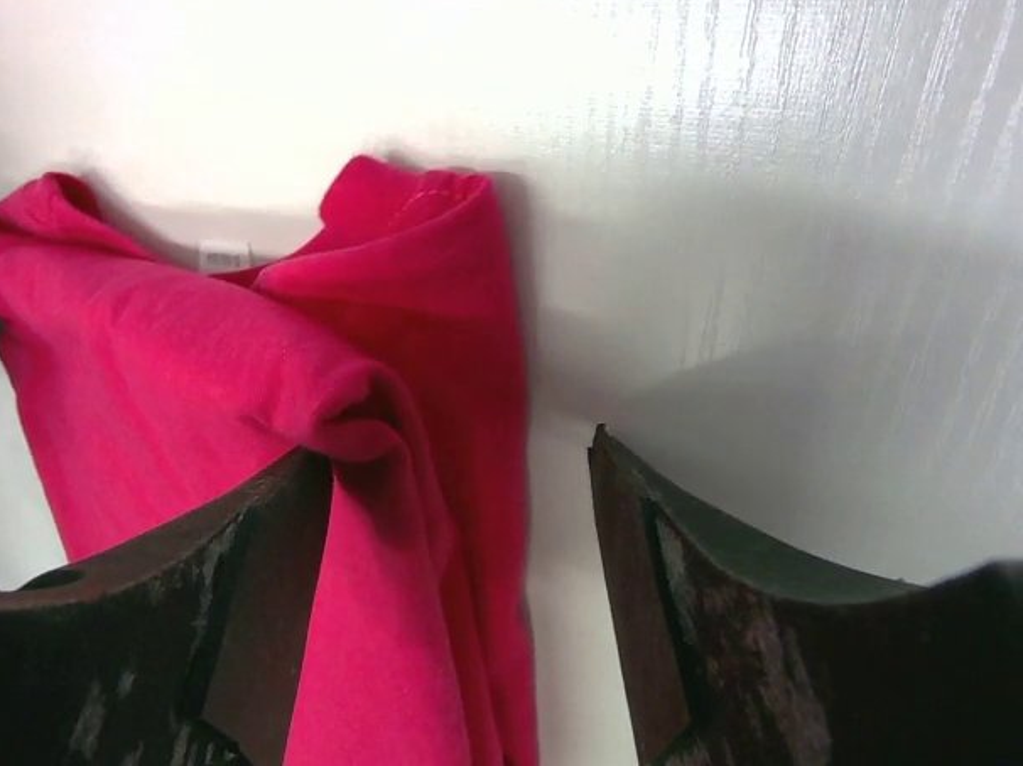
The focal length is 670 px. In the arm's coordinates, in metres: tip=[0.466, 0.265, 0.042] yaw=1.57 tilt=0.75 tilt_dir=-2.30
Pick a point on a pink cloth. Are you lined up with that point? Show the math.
Pink cloth: pixel (365, 351)
Where the gripper would land if lowered straight down: (460, 452)
Offset right in the picture ≈ -0.018 m
Offset up in the picture ≈ 0.023 m
Picture right, in the arm's axes = (cos(yaw), sin(yaw)) = (cos(1.57), sin(1.57)) = (0.001, 1.000)
Picture up, in the arm's axes = (-sin(yaw), cos(yaw)) = (-1.000, 0.001)
Move = offset right × picture right + offset up × picture up = -0.018 × (0.001, 1.000) + 0.023 × (-1.000, 0.001) = (-0.023, -0.018) m
Target = tip + move = (0.466, 0.265) + (-0.023, -0.018) = (0.443, 0.247) m
Distance to move = √((-0.023)² + (-0.018)²) = 0.029 m
Lined up (within 0.02 m)? 0.029 ≥ 0.02, so no
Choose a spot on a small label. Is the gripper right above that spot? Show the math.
Small label: pixel (218, 255)
Where the gripper would land if lowered straight down: (460, 452)
Offset right in the picture ≈ -0.104 m
Offset up in the picture ≈ 0.029 m
Picture right, in the arm's axes = (cos(yaw), sin(yaw)) = (cos(1.57), sin(1.57)) = (0.001, 1.000)
Picture up, in the arm's axes = (-sin(yaw), cos(yaw)) = (-1.000, 0.001)
Move = offset right × picture right + offset up × picture up = -0.104 × (0.001, 1.000) + 0.029 × (-1.000, 0.001) = (-0.029, -0.104) m
Target = tip + move = (0.466, 0.265) + (-0.029, -0.104) = (0.437, 0.161) m
Distance to move = √((-0.029)² + (-0.104)²) = 0.108 m
Lined up (within 0.02 m)? 0.108 ≥ 0.02, so no
